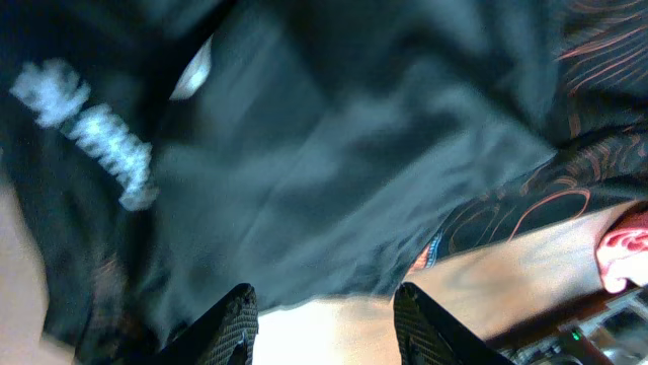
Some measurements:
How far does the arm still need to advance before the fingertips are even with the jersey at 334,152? 7.7 cm
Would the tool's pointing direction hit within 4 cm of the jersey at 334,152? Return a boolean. true
